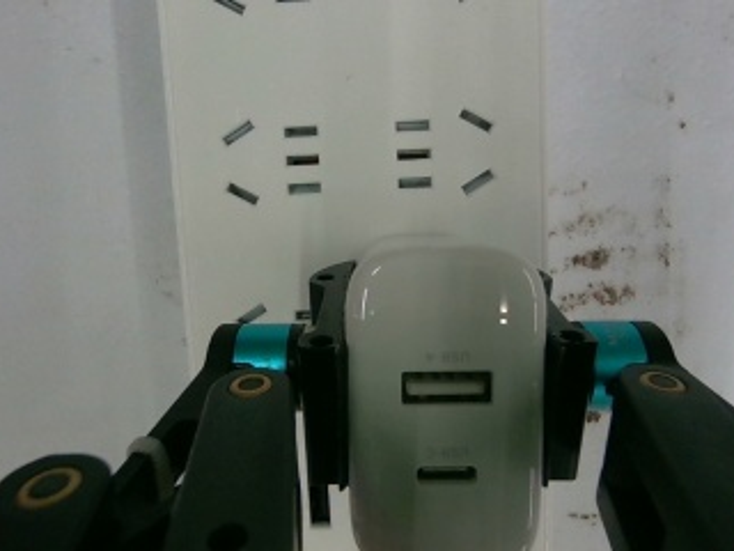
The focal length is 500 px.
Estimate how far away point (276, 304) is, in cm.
11.8
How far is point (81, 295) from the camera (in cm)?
14.7
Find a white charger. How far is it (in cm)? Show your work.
Position in the image: (446, 398)
Opposite edges: (349, 393), (542, 393)
Size in pixels = 542 − 349 = 193 px
Actual size ≈ 3.1 cm
Depth = focal length × actual size / size in pixels = 500 × 3.1 / 193 = 8.0 cm
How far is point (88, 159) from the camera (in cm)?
14.3
